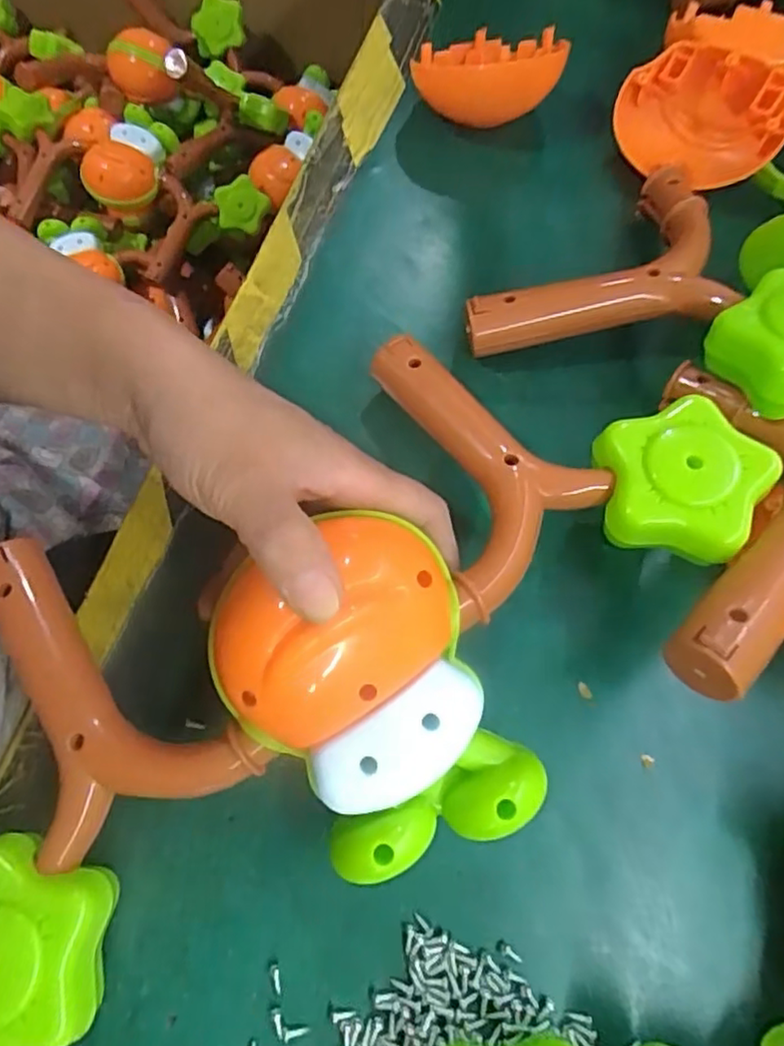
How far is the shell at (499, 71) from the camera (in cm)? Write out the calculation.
Endpoints: (410, 75), (564, 69)
Physical size ~ 9.3 cm
Size in pixels = sqrt((564 - 410)**2 + (75 - 69)**2) = 154 px
Focal length ~ 640 px
Depth = focal length * physical size / size in pixels = 640 * 9.3 / 154 = 38.6 cm
